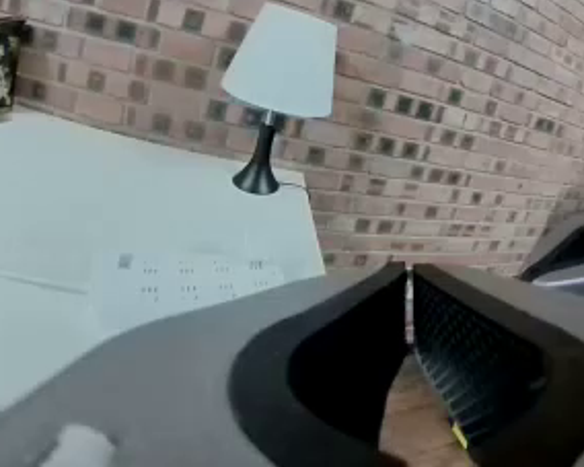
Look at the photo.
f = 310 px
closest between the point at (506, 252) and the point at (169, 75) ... The point at (169, 75).
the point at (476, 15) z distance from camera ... 54.6 cm.
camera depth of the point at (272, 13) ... 43.2 cm.
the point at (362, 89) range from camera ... 65.4 cm.
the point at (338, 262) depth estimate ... 93.7 cm.
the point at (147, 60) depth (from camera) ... 59.9 cm.
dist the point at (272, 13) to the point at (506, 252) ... 114.8 cm.
